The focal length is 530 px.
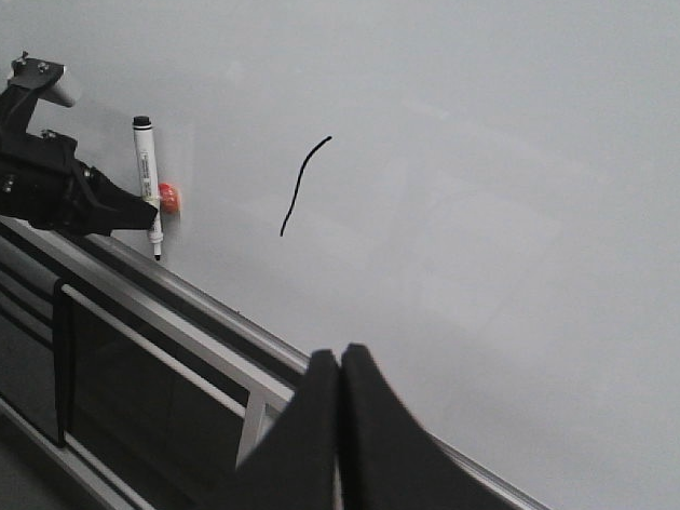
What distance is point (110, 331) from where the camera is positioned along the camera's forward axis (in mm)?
636

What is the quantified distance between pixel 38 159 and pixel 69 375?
0.453 metres

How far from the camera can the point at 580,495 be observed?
14.43 inches

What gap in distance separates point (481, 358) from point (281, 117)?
0.228 meters

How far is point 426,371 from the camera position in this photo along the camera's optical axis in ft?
1.312

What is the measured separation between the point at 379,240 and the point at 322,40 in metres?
0.144

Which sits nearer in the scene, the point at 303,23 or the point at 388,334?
the point at 303,23

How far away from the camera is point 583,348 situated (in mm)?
332

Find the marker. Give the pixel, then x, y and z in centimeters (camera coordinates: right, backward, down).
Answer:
(147, 179), at (-16.8, -46.3, -6.6)

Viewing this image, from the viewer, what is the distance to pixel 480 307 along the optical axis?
0.360m

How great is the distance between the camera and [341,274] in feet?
1.359

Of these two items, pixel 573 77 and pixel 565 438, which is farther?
pixel 565 438

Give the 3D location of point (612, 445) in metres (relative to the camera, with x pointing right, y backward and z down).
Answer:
(0.174, -0.343, 0.122)

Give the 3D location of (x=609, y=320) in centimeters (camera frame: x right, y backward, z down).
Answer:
(16.1, -31.8, 3.9)

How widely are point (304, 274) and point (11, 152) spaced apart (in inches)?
8.73

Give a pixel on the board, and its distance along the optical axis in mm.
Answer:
(513, 157), 316 mm

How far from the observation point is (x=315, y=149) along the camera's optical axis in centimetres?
38.9

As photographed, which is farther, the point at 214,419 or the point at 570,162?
the point at 214,419

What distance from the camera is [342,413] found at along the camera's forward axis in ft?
0.303
